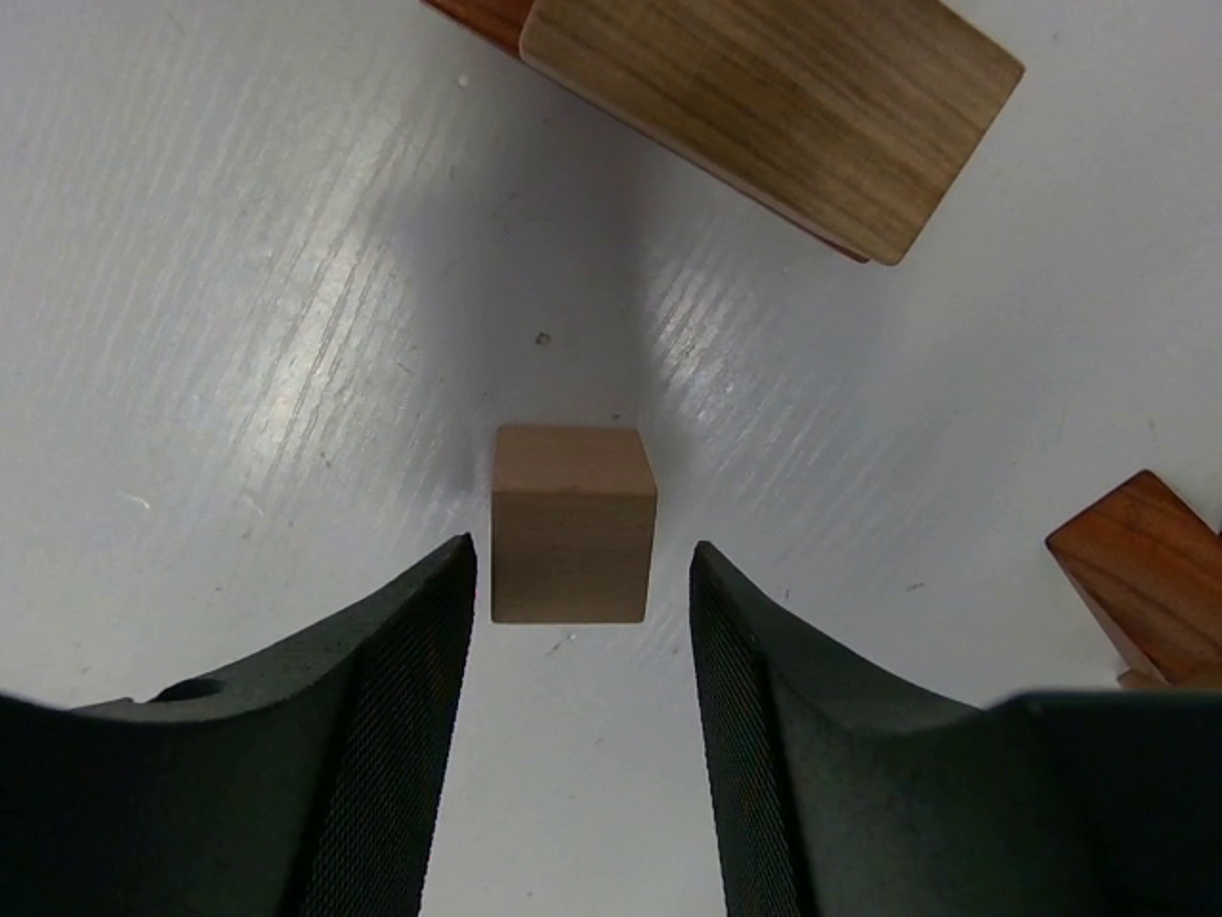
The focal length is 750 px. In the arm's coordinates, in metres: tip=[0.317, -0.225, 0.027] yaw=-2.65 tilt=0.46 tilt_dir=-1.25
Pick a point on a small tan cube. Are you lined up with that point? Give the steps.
Small tan cube: pixel (569, 501)
Spot straight below the gripper: (578, 552)
Error right in the picture ≈ -0.002 m
Error up in the picture ≈ 0.018 m
Picture right, in the arm's axes = (cos(yaw), sin(yaw)) = (cos(-2.65), sin(-2.65)) = (-0.882, -0.472)
Picture up, in the arm's axes = (-sin(yaw), cos(yaw)) = (0.472, -0.882)
Move = error right · picture right + error up · picture up = -0.002 · (-0.882, -0.472) + 0.018 · (0.472, -0.882) = (0.010, -0.015) m
New position = tip + move = (0.317, -0.225) + (0.010, -0.015) = (0.327, -0.240) m
Length of the move = √(0.010² + (-0.015)²) = 0.018 m
Lined up (within 0.02 m)? 0.018 < 0.02, so yes
